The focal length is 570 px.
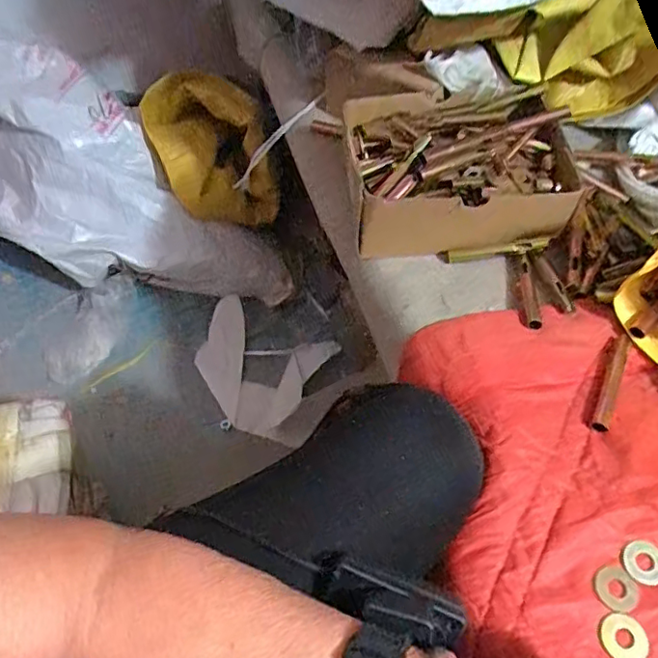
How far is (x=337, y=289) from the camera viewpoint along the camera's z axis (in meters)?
1.051

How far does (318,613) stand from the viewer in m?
0.272

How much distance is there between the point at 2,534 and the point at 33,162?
0.783m

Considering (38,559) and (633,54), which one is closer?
(38,559)

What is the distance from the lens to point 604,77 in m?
0.596

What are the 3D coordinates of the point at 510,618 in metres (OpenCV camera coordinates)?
(0.103, 0.164, 0.324)

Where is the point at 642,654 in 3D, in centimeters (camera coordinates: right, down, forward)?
(17.1, 17.8, 31.3)

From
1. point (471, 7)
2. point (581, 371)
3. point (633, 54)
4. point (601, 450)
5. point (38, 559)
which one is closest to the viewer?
point (38, 559)

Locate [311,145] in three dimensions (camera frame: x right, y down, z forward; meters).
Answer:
(-0.022, -0.228, 0.709)

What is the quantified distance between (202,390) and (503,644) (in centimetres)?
68.3

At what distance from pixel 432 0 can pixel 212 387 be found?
0.660 metres

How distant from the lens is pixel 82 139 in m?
0.943

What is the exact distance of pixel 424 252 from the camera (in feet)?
1.712

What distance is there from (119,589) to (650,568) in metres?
0.297

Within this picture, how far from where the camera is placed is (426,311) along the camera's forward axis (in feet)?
1.557

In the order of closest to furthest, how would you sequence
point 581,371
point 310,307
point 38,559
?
point 38,559 < point 581,371 < point 310,307

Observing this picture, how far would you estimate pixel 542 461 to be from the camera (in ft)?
1.231

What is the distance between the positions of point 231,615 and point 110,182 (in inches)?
31.47

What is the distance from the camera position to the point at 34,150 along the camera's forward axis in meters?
0.866

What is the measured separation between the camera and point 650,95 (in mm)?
590

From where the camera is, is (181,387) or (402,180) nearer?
(402,180)

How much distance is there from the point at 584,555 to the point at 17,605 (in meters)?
0.301

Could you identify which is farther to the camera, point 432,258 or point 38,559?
point 432,258
